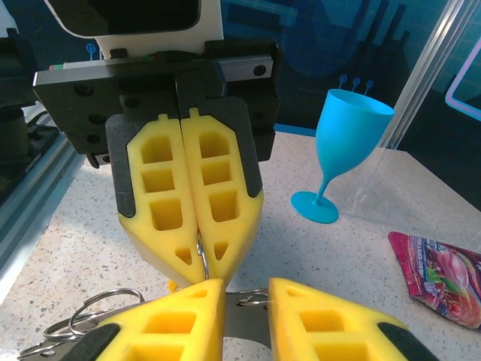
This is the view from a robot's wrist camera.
> Based on the image, should the gripper go right or left to line up with the blue goblet at (355, 119)?
right
> Is the candy packet at (441, 272) past the 0.5 meters mark from the gripper's fingertips when measured in a straight line? Reply YES or NO.
NO
> What vertical direction in the picture is the candy packet at (441, 272) from the blue goblet at (355, 119), up or down?
down
